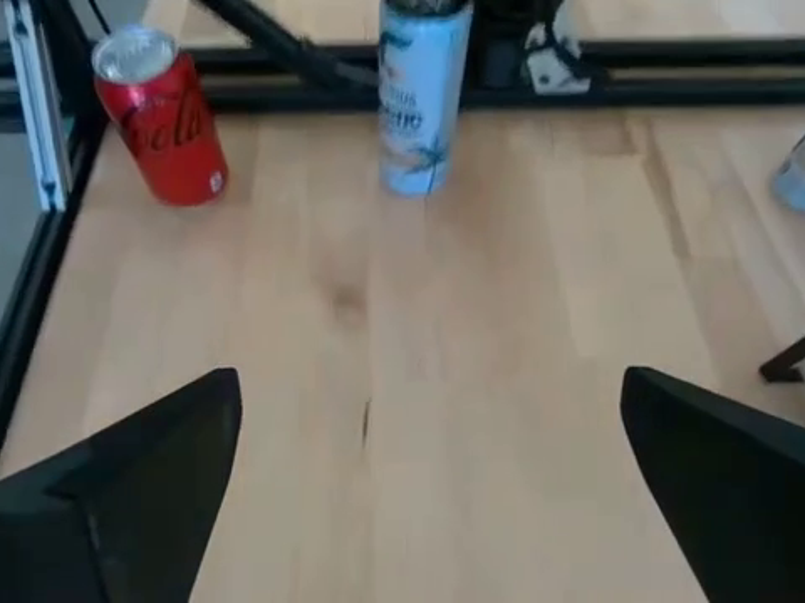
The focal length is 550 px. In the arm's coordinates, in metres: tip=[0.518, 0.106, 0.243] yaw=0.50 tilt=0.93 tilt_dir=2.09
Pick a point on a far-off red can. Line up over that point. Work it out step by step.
Far-off red can: at (145, 72)
Going straight down, the gripper lands at: (414, 561)
Gap right in the image ~ -0.162 m
Gap up in the image ~ 0.261 m
Image right, in the arm's axes = (cos(yaw), sin(yaw)) = (cos(0.50), sin(0.50)) = (0.878, 0.479)
Image up, in the arm's axes = (-sin(yaw), cos(yaw)) = (-0.479, 0.878)
Move = gap right * image right + gap up * image up = -0.162 * (0.878, 0.479) + 0.261 * (-0.479, 0.878) = (-0.267, 0.152) m
Goal = tip + move = (0.518, 0.106) + (-0.267, 0.152) = (0.251, 0.258) m
Distance to move = sqrt((-0.267)**2 + 0.152**2) = 0.307 m
Lined up to begin with (within 0.02 m)? 0.307 >= 0.02, so no
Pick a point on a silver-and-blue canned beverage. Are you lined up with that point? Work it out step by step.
Silver-and-blue canned beverage: at (425, 27)
Going straight down, the gripper lands at: (414, 561)
Gap right in the image ~ 0.013 m
Gap up in the image ~ 0.259 m
Image right, in the arm's axes = (cos(yaw), sin(yaw)) = (cos(0.50), sin(0.50)) = (0.878, 0.479)
Image up, in the arm's axes = (-sin(yaw), cos(yaw)) = (-0.479, 0.878)
Move = gap right * image right + gap up * image up = 0.013 * (0.878, 0.479) + 0.259 * (-0.479, 0.878) = (-0.113, 0.234) m
Goal = tip + move = (0.518, 0.106) + (-0.113, 0.234) = (0.405, 0.340) m
Distance to move = sqrt((-0.113)**2 + 0.234**2) = 0.260 m
Lined up (within 0.02 m)? 0.260 >= 0.02, so no
